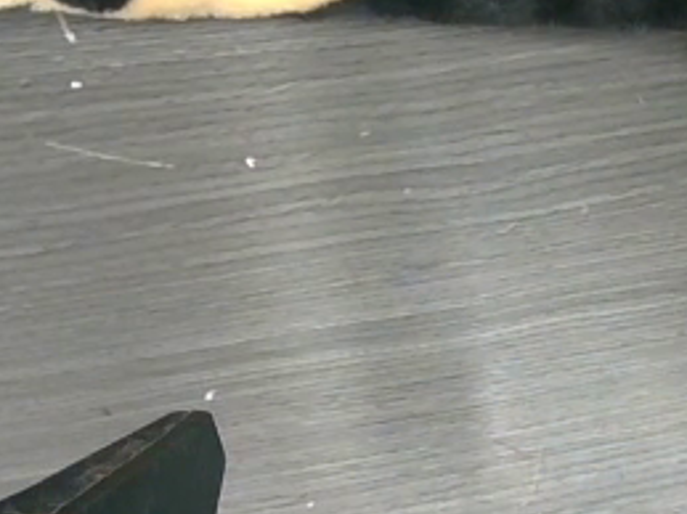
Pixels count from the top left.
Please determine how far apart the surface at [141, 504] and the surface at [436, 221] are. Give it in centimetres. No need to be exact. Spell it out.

Twenty-two centimetres

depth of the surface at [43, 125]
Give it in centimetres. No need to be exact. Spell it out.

Thirty-three centimetres

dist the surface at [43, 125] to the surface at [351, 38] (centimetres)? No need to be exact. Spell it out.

Ten centimetres

